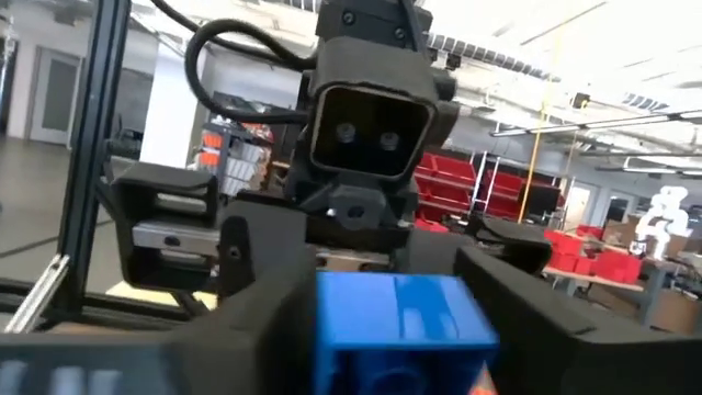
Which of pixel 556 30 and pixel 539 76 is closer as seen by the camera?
pixel 556 30

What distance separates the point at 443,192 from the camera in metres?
4.15

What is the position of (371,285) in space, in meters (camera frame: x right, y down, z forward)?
(0.004, 0.019, 0.076)

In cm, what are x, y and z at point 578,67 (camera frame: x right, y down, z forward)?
(253.5, -147.7, 393.2)

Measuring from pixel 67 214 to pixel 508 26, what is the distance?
4.18 meters

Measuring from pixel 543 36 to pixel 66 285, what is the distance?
4365mm

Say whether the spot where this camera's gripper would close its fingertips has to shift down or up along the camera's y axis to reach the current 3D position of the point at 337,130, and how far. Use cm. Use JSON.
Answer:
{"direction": "up", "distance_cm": 4.6}

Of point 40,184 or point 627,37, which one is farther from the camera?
point 40,184

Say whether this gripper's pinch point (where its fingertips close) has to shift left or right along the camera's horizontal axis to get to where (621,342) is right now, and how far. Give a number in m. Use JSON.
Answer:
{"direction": "right", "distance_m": 0.028}

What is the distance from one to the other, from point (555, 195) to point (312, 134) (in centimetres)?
472.9

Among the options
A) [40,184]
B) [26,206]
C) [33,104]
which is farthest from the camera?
[33,104]

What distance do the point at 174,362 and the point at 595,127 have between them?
5.72 meters

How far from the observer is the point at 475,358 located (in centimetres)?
7.1

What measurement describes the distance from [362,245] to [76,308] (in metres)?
0.61

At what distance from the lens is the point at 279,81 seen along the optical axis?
5.06m

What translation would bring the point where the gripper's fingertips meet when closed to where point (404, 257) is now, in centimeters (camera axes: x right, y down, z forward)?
(1.0, 0.5, 3.3)

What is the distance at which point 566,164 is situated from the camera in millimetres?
4832

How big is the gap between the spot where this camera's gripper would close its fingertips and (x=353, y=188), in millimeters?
53

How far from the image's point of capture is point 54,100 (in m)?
4.47

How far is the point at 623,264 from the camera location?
262.0cm

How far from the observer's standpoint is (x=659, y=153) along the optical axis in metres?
4.67

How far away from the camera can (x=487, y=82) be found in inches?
175.38

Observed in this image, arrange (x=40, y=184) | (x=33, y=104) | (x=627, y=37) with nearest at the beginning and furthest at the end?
(x=627, y=37), (x=40, y=184), (x=33, y=104)

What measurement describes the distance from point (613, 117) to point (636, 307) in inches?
107.22

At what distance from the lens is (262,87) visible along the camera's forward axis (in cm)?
503.5

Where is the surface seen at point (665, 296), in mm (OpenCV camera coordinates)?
(2578, 806, 2888)

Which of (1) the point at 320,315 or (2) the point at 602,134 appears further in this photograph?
(2) the point at 602,134
